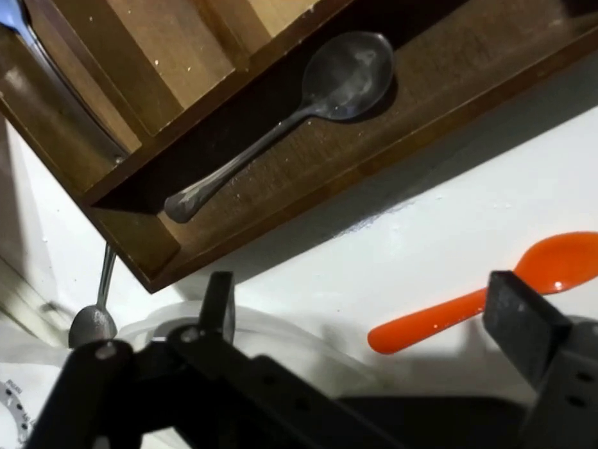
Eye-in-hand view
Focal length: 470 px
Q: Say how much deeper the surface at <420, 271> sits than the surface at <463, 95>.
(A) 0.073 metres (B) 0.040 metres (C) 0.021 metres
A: A
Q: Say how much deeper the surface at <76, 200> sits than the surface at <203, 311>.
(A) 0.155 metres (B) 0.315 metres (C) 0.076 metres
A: A
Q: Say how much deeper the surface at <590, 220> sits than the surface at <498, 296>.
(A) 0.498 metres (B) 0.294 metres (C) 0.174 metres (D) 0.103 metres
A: D
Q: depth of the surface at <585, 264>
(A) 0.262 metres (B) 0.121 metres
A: A
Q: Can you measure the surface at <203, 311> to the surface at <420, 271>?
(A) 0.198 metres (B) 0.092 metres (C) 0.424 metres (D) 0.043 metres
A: A
